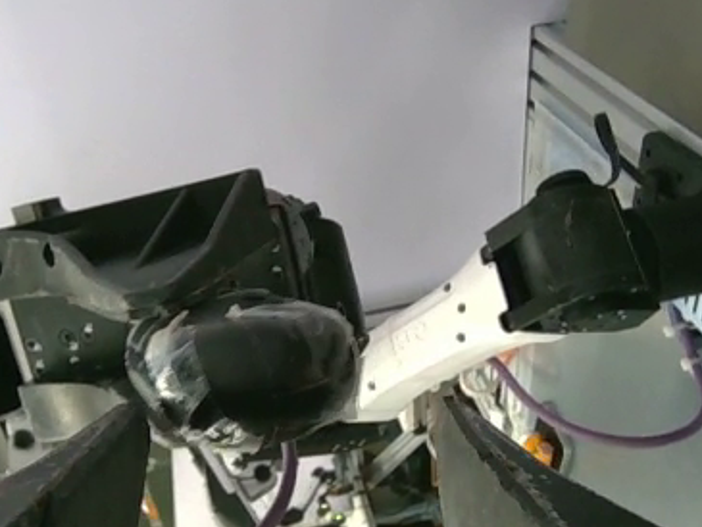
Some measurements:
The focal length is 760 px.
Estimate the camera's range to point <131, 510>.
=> 5.0 in
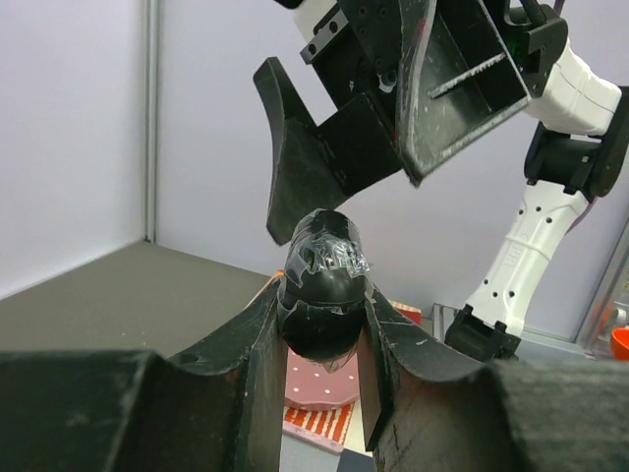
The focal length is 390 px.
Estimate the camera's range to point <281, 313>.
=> 4.2 in
